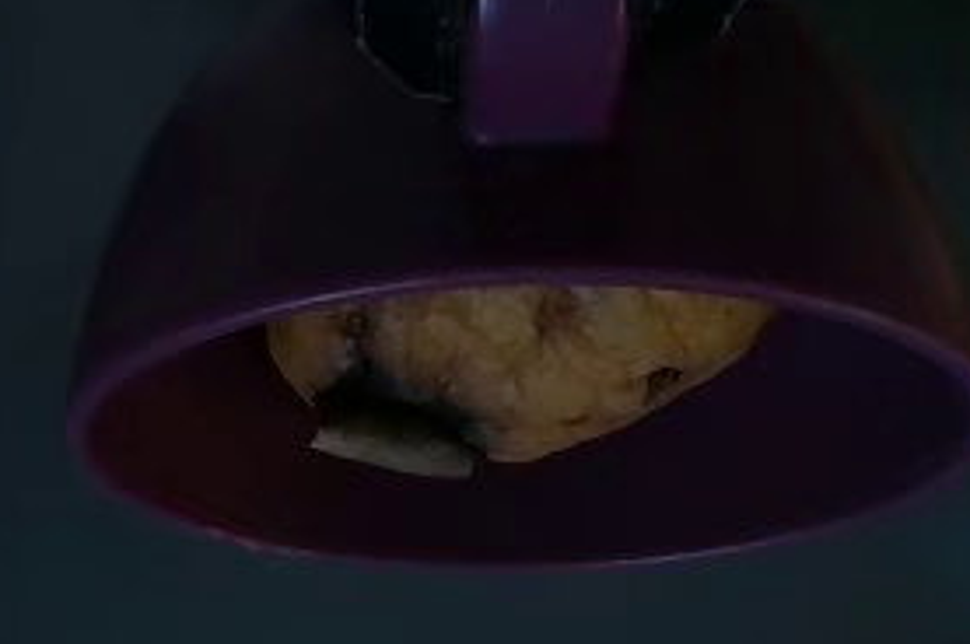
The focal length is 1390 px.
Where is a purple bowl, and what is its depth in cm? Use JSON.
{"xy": [803, 421], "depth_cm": 17.7}
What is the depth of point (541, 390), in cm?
16.2
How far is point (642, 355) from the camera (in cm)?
15.9
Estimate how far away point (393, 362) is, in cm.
16.5
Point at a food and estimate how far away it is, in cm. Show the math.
Position in the image: (428, 383)
Endpoints: (307, 401), (752, 345)
Size in pixels = √((752 − 307)² + (401 − 345)²) = 449 px
True size ≈ 5.4 cm
Depth = focal length × true size / size in pixels = 1390 × 5.4 / 449 = 16.7 cm
